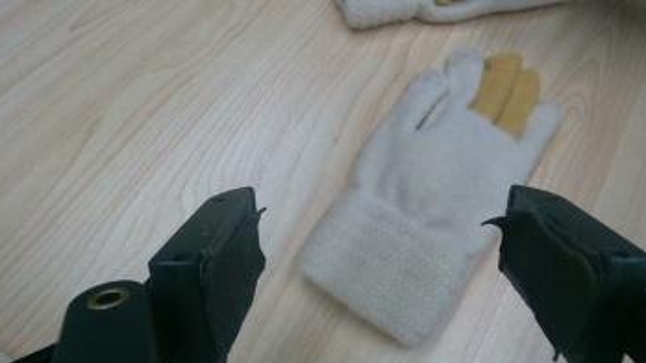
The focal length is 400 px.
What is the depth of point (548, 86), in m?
0.28
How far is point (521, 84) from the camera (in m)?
0.26
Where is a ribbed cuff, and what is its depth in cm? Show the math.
Position in the image: (385, 263)
Endpoints: (321, 223), (451, 306)
Size in pixels = sqrt((451 - 321)^2 + (306 - 223)^2) = 154 px
Actual size ≈ 7.6 cm
Depth = focal length * actual size / size in pixels = 400 * 7.6 / 154 = 19.7 cm
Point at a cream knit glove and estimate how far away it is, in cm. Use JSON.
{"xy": [400, 239], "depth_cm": 19.8}
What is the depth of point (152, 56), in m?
0.25
